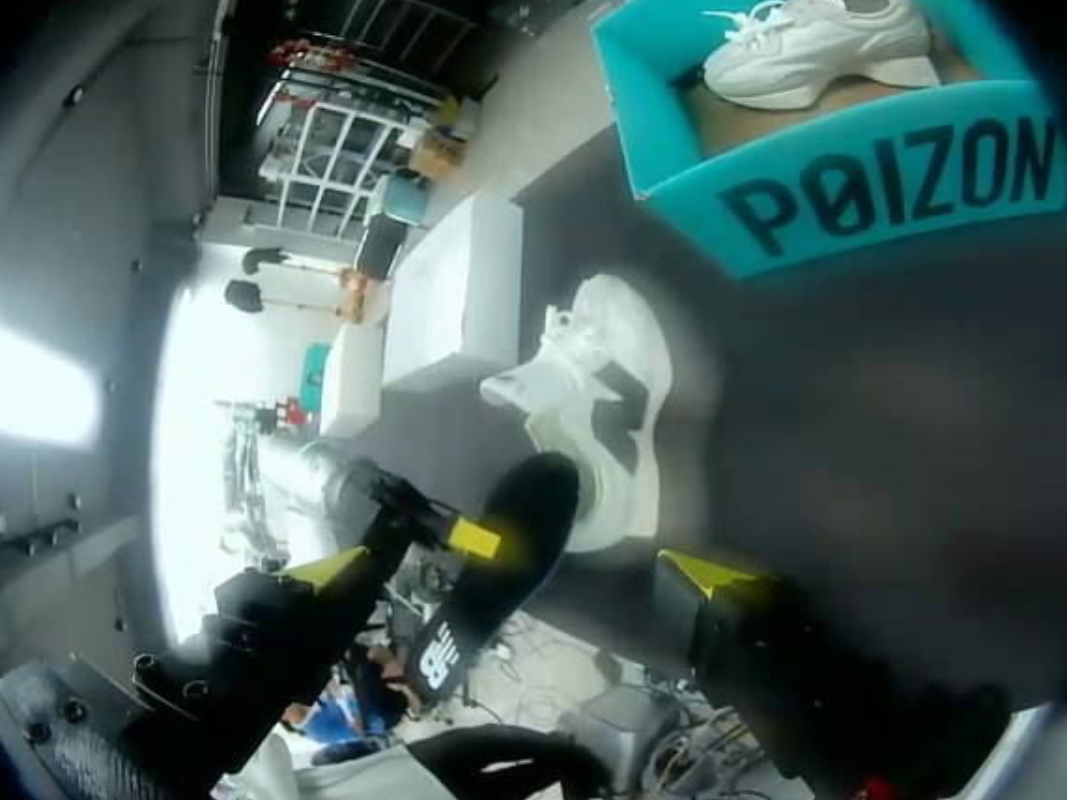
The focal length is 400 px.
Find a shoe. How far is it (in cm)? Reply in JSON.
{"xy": [595, 385], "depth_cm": 35.6}
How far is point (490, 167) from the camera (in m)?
2.421
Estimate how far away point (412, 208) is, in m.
3.362
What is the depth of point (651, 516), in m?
0.365
